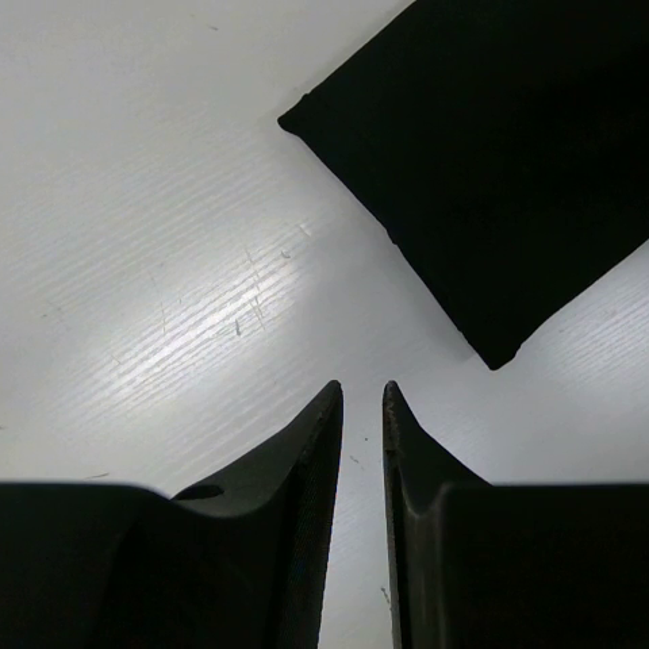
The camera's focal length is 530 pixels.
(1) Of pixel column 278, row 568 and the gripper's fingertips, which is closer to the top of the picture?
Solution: The gripper's fingertips are nearer the top of the picture than pixel column 278, row 568.
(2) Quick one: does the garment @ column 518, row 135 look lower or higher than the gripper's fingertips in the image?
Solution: The garment @ column 518, row 135 is higher in the image.
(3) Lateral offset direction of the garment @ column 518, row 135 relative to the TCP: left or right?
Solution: Looks like right.
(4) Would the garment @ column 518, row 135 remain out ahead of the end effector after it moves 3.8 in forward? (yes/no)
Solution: yes
